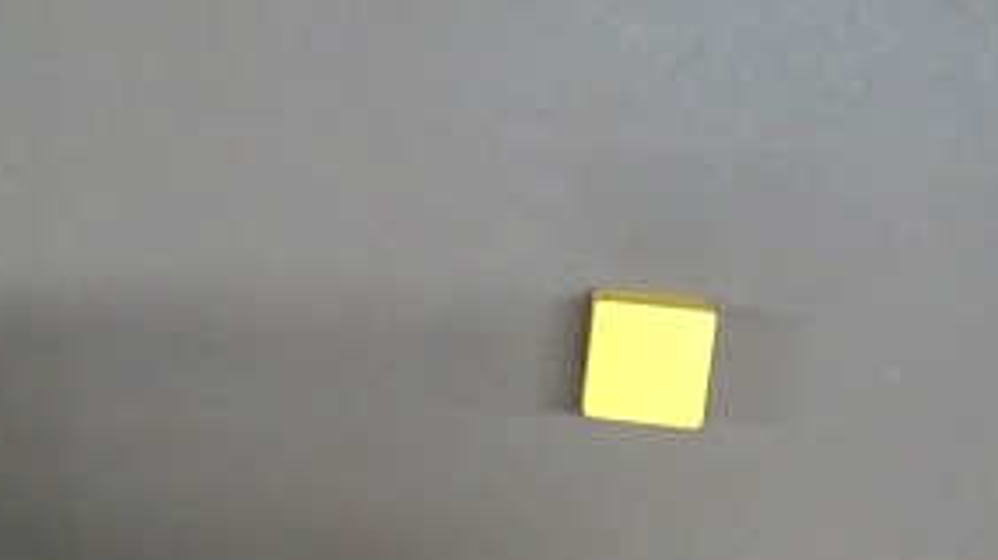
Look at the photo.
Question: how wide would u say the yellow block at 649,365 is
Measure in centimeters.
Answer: 4.8 cm

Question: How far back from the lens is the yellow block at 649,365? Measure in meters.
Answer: 0.551 m

